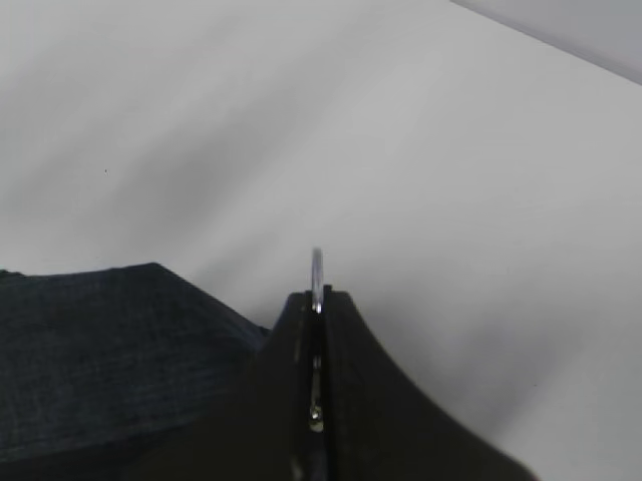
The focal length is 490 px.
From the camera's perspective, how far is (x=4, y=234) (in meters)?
0.41

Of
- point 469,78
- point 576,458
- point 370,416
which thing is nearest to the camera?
point 370,416

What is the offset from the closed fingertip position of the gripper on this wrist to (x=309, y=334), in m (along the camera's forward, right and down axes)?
(-0.025, -0.002, -0.004)

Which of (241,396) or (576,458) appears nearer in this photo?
(241,396)

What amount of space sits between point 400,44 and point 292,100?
9.9 centimetres

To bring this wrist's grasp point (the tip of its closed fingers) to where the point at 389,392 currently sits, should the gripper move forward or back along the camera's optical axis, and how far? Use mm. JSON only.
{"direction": "back", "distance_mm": 45}

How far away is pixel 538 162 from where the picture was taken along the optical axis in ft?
1.04

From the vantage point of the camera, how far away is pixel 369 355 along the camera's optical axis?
3.43 inches

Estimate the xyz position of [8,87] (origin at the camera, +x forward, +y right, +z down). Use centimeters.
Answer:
(51.6, -32.7, -14.0)

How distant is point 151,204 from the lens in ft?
1.27

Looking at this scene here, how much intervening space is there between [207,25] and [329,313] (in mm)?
444

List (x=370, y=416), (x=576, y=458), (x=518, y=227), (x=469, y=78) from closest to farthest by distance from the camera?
(x=370, y=416), (x=576, y=458), (x=518, y=227), (x=469, y=78)

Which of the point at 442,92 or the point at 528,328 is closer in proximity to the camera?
the point at 528,328

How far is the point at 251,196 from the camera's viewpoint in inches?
14.40

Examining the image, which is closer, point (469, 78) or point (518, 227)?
point (518, 227)

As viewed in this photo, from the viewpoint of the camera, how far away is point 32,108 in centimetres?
48.5

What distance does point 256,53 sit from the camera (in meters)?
0.44

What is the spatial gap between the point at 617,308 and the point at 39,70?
0.55m

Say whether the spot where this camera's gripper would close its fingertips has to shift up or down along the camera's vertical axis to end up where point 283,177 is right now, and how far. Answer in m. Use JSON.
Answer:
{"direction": "up", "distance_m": 0.059}

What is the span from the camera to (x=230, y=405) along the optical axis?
0.239ft

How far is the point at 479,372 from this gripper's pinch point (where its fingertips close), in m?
0.18

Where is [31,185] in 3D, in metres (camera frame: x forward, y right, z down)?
(0.429, -0.252, -0.032)

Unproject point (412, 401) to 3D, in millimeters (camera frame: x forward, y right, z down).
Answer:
(74, 13, 27)

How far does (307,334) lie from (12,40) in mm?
626

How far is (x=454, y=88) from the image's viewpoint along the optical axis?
36.5 cm

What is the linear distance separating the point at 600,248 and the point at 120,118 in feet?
1.28

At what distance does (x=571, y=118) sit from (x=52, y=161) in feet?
1.37
